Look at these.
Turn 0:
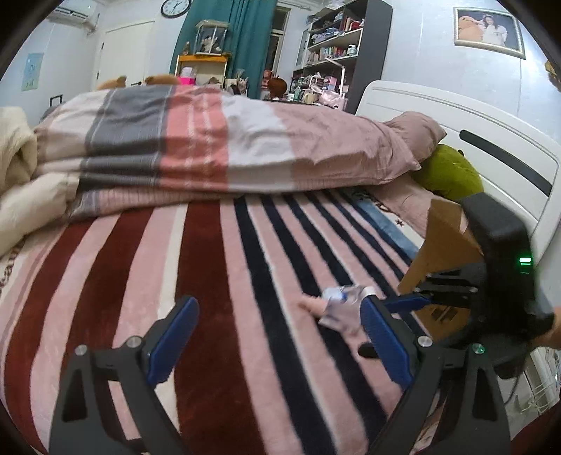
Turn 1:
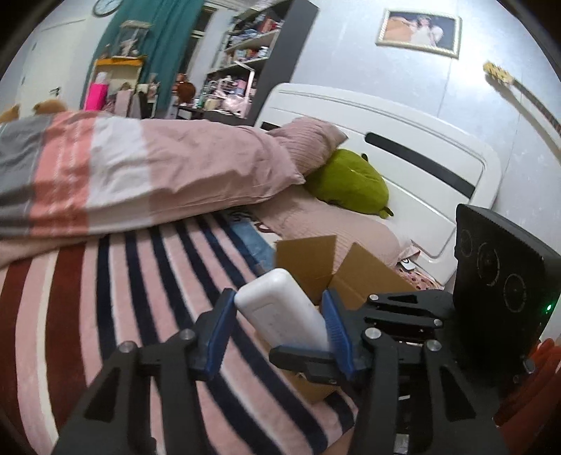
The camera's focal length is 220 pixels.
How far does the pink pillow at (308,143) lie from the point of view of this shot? Around 0.643 m
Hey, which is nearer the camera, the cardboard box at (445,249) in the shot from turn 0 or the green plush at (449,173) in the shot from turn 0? The cardboard box
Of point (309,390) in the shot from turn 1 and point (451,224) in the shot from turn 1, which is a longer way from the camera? Point (451,224) in the shot from turn 1
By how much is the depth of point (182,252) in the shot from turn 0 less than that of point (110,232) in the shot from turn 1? 0.083 m
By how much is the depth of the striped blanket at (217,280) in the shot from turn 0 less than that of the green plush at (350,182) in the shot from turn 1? 0.416 m
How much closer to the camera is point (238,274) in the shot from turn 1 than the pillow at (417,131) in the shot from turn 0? 0.123 m
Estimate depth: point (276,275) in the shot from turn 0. Around 0.321 m
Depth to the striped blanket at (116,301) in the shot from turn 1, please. Around 0.274 m
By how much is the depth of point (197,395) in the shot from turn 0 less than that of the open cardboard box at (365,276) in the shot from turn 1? 0.169 m
